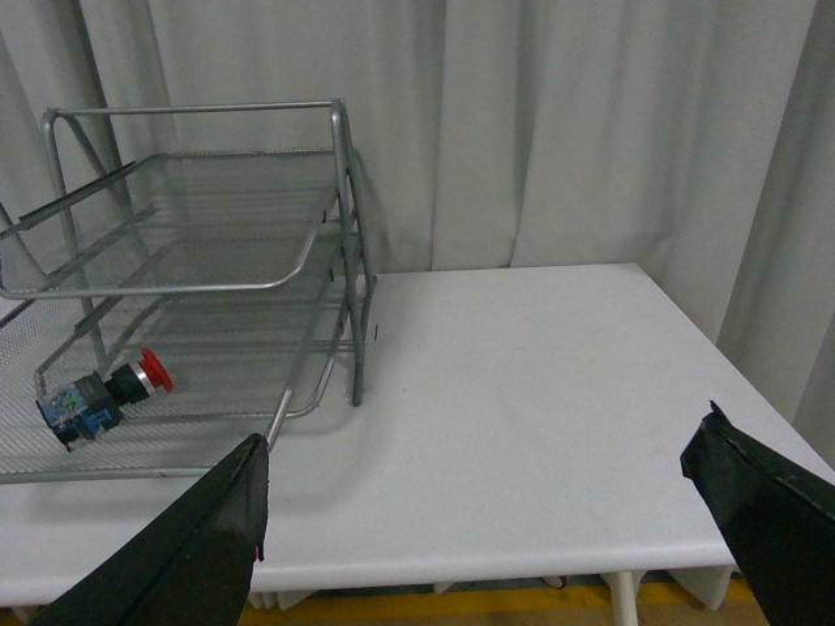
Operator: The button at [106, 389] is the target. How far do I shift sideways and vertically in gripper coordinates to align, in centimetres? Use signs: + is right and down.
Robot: [-22.5, 15.1]
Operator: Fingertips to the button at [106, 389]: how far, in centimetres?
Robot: 34.2
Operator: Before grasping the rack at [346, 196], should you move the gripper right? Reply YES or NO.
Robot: NO.
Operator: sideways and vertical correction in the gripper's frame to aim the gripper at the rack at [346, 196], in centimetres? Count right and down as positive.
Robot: [-7.9, 7.9]
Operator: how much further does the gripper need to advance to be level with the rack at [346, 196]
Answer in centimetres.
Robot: 41.8
